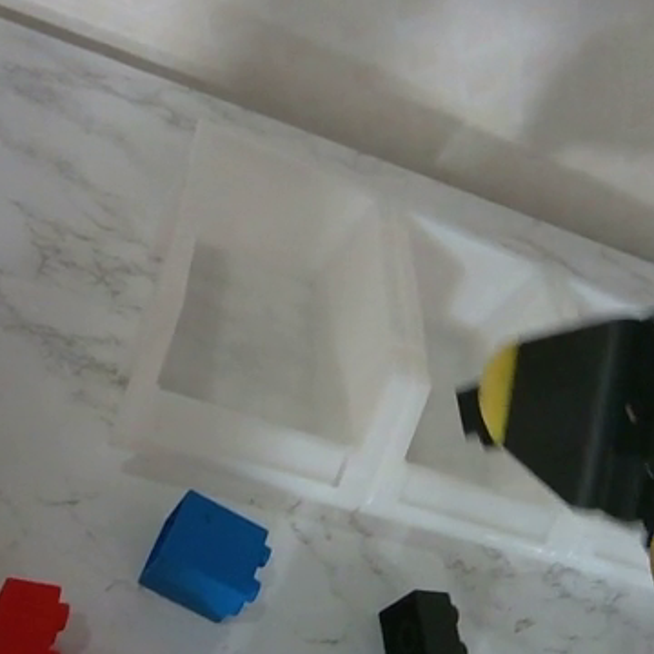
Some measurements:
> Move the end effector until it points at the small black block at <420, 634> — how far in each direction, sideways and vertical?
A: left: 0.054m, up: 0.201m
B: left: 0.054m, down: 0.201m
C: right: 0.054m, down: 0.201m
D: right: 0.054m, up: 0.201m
C: right: 0.054m, down: 0.201m
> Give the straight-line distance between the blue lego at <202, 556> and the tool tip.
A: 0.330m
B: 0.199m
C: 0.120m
B: 0.199m
